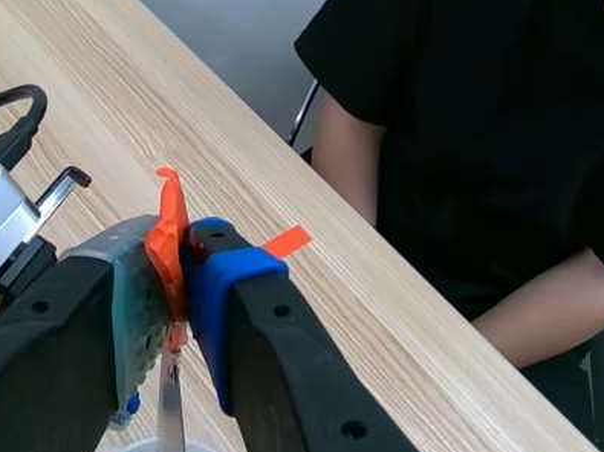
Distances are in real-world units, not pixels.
What's the length of the vector from the point at (234,110) to the point at (236,205)? Tell me briefly.
=> approx 129 millimetres
So which is further, the point at (600,350) or the point at (234,110)? Tell me briefly.
=> Probably the point at (600,350).
Relative to the camera, is the point at (412,315) farther off than the point at (363,67)? Write 1 for yes and 0 for no.
=> 0
What's the 3D distance the point at (363,67) to the point at (412,315)? Answer in a sentence.
=> My estimate is 263 millimetres.
depth of the point at (236,205)
Tell me briefly.
=> Estimated at 553 millimetres.
Depth-wise, how much farther is the point at (450,234) than the point at (219,167)? Tell me briefly.
=> by 121 millimetres
